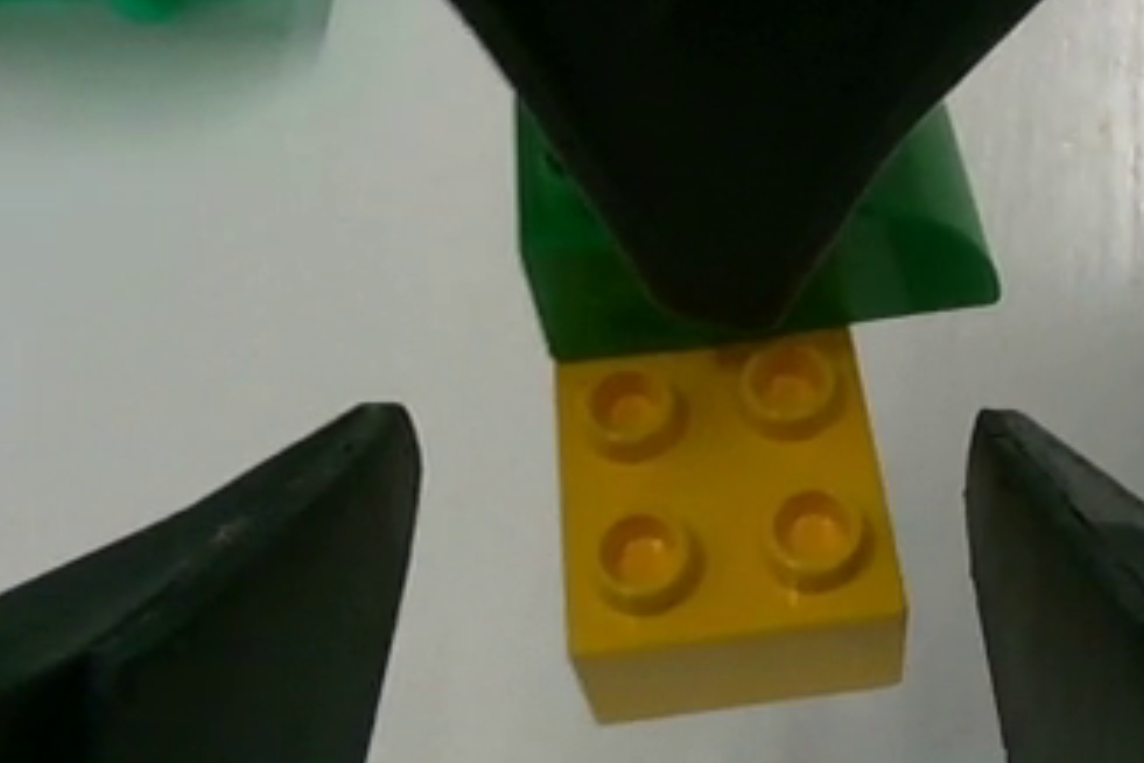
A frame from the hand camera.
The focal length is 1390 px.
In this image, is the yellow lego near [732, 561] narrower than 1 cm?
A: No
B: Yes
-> A
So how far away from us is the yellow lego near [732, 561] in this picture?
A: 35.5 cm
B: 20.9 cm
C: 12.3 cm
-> C
